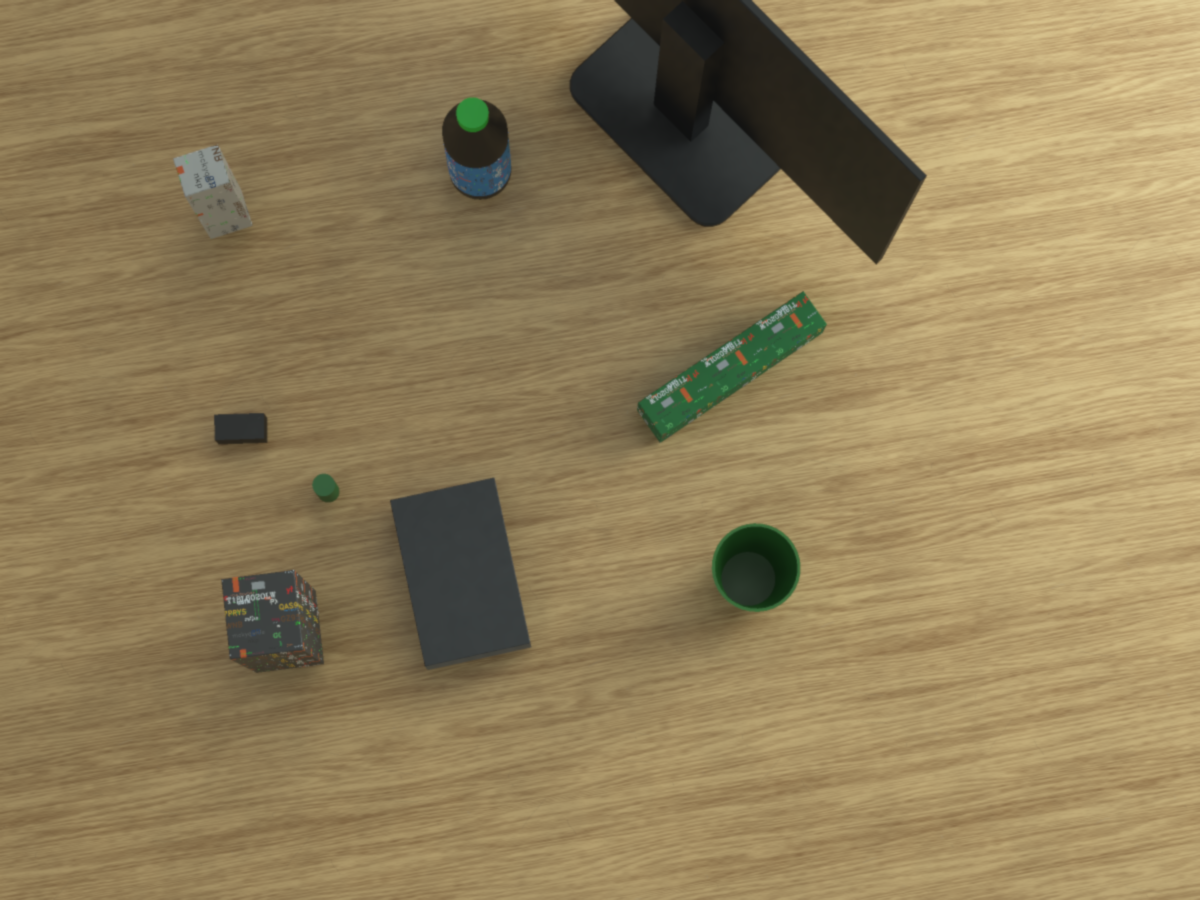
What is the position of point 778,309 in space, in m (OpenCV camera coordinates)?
(0.177, -0.140, 2.475)

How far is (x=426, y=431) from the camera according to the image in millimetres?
2499

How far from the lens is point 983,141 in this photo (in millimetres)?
2551

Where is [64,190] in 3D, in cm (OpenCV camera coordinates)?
(-54.4, -26.4, 253.3)

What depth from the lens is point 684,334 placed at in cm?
251.7

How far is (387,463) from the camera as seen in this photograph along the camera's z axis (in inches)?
98.19

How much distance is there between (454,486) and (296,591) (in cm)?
22.9

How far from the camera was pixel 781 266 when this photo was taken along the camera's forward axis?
2.53 meters

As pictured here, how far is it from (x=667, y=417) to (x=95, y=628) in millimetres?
603

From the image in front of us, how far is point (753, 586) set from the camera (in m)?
2.48

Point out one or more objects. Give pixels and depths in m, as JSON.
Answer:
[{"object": "box", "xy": [731, 367], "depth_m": 2.465}]

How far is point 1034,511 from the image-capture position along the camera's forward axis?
249.4 cm

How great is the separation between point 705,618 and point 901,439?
0.27 m

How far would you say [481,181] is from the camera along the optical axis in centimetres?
246.6

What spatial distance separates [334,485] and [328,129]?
0.38 metres
